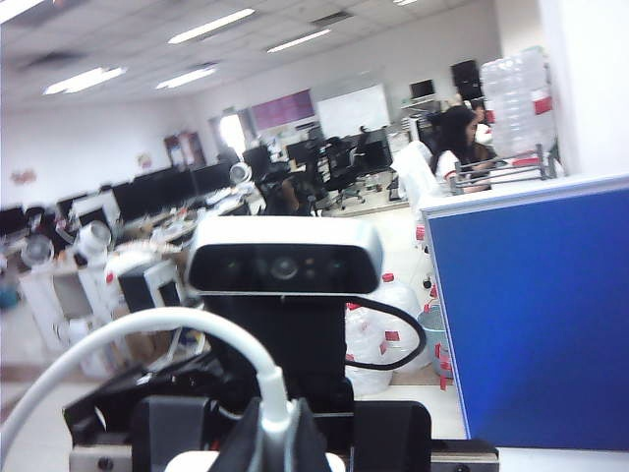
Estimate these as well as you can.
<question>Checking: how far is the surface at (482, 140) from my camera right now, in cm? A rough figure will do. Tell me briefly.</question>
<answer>The surface at (482, 140) lies at roughly 249 cm from the camera.</answer>
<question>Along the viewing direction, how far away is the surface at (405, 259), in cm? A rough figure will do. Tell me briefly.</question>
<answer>The depth of the surface at (405, 259) is 320 cm.</answer>
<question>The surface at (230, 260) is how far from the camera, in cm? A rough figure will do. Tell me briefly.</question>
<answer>The surface at (230, 260) has a depth from the camera of 16 cm.</answer>
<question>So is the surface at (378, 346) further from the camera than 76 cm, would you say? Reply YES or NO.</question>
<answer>YES.</answer>
